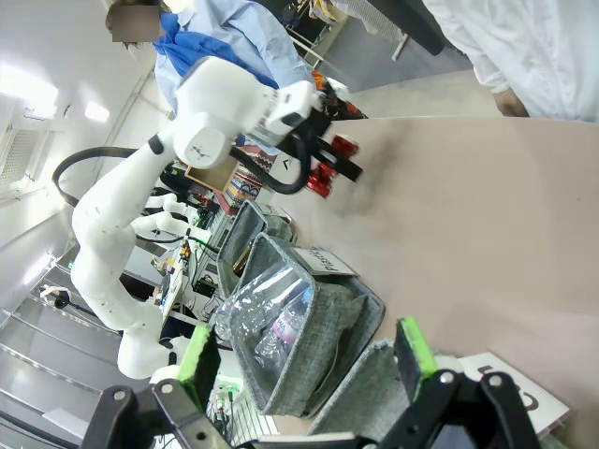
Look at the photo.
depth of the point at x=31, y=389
It's 1.891 m away.
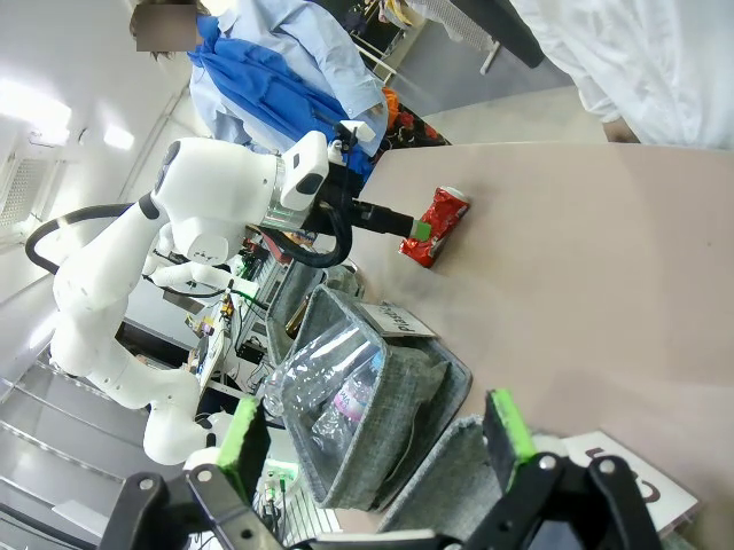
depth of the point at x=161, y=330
It's 4.906 m away.
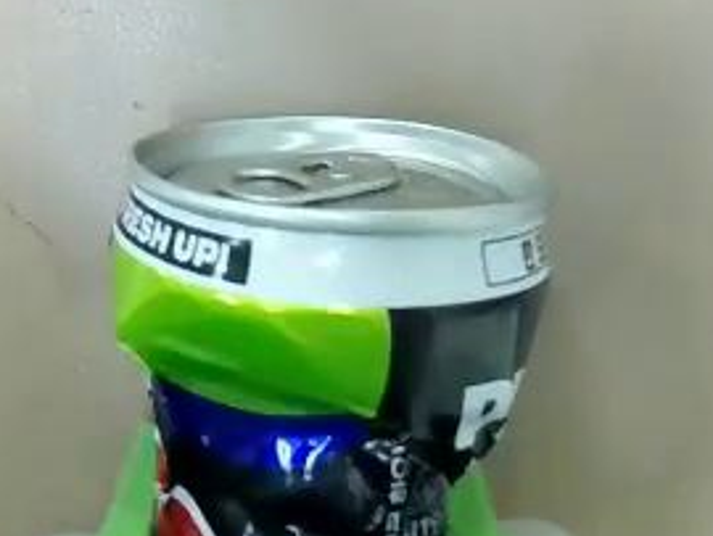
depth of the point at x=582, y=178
It's 0.152 m away.
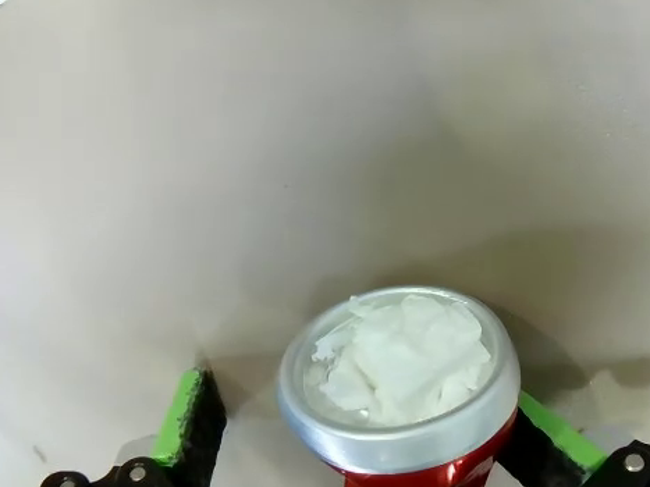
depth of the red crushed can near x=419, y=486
It's 0.091 m away.
